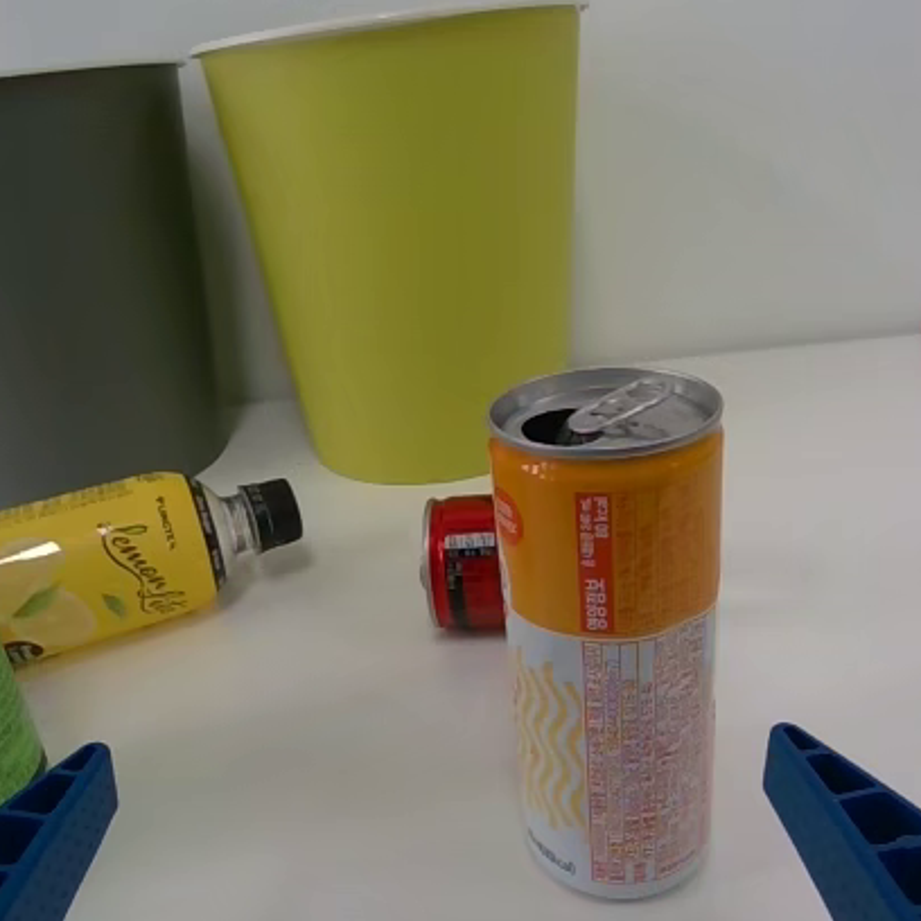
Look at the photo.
**Question:** is the orange-and-white can at pixel (x=608, y=518) narrow enough for a gripper opening of 5 inches?
**Answer:** yes

**Question:** Horizontal direction for moving the yellow bottle to the orange-and-white can at pixel (x=608, y=518)? (left/right)
**Answer:** right

**Question:** Does sliding the yellow bottle across to the orange-and-white can at pixel (x=608, y=518) bring it closer to the camera or take it farther from the camera?
**Answer:** closer

